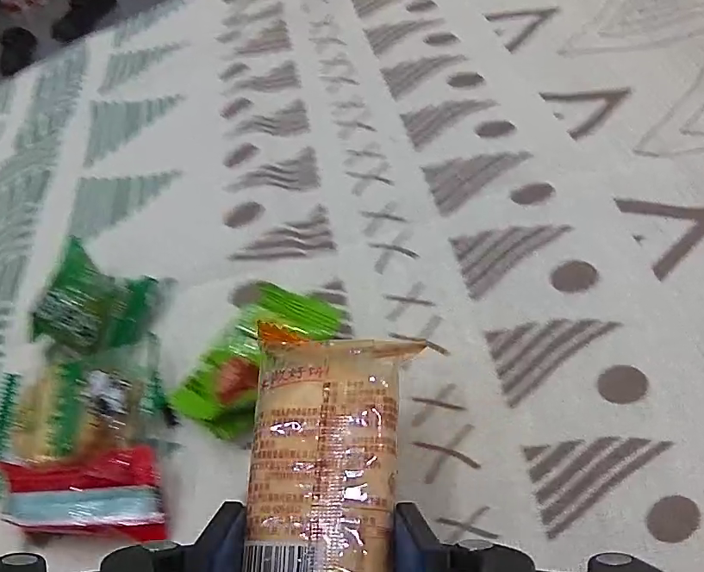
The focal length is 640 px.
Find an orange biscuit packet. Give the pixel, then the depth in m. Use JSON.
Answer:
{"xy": [322, 475], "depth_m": 0.133}

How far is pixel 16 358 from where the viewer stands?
279 millimetres

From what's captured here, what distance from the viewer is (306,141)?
0.318 metres

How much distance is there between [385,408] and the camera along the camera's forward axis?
143 mm

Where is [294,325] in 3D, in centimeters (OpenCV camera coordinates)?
(-2.0, 1.3, 22.1)

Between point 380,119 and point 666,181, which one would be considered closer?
point 666,181

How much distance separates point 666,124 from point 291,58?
0.732ft

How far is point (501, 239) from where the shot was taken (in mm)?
244

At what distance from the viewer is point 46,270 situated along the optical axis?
317 millimetres

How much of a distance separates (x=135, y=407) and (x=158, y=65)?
0.296 meters

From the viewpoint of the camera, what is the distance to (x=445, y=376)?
0.214 meters

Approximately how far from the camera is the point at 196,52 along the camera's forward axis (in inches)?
16.67

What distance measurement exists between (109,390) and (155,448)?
0.028 meters

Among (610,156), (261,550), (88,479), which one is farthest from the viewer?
(610,156)

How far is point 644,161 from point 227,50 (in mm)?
280

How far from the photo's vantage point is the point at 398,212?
27.0 centimetres

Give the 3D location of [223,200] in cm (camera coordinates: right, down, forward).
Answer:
(-6.2, -4.2, 30.7)

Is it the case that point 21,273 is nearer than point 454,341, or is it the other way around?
point 454,341
